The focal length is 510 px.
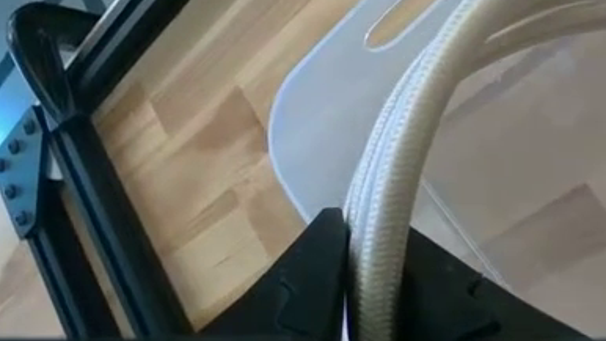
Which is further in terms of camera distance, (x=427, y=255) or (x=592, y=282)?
(x=592, y=282)

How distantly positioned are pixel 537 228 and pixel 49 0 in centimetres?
188.3

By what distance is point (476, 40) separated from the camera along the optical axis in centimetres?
8.3

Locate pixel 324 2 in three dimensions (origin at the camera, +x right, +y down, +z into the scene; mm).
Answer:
(10, -82, 244)

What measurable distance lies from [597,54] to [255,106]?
0.16m

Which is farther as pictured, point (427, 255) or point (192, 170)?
point (192, 170)

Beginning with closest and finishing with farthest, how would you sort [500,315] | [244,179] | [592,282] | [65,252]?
[500,315], [592,282], [244,179], [65,252]

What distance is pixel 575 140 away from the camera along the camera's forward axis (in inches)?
7.44

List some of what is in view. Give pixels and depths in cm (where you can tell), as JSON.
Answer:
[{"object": "coil", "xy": [371, 249], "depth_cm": 8.3}, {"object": "clear bin", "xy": [325, 93]}]

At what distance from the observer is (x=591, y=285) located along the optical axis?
189mm

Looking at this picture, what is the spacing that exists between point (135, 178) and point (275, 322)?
0.884ft

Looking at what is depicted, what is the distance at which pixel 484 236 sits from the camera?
20.7 centimetres

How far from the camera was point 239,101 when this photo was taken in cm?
27.3

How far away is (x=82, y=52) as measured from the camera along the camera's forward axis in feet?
1.04

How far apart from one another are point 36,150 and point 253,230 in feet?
0.54

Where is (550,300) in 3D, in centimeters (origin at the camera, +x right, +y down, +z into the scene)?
(9.5, 5.0, 19.6)

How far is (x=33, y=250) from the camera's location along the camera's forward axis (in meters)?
0.35

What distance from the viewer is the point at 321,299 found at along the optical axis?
0.07 metres
